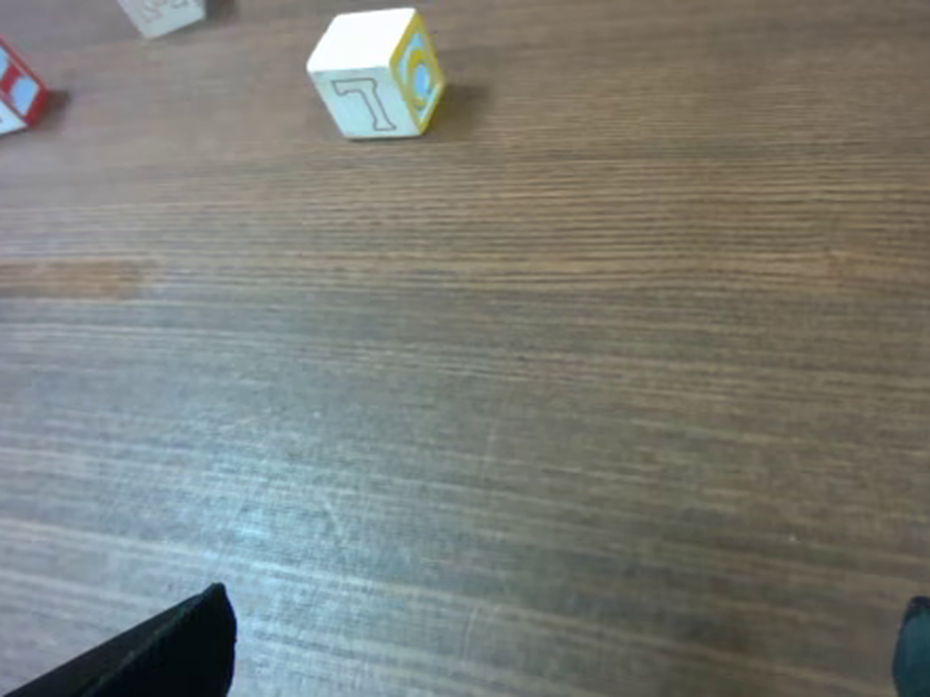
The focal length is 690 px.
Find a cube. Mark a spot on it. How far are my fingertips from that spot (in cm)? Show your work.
Where the fingertips would meet: pixel (564, 630), depth ≈ 9.5 cm
Cube: pixel (373, 66), depth ≈ 21.5 cm
Ahead = object depth - fingertip depth = 21.5 - 9.5 = 12.0 cm
Right of the fingertips ≈ -6.1 cm
Down from the fingertips ≈ -13.3 cm
Distance = √(ahead² + right² + down²) = √(12.0² + (-6.1)² + (-13.3)²) = 18.9 cm
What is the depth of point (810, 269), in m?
0.175
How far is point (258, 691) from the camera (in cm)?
14.6
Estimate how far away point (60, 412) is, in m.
0.201
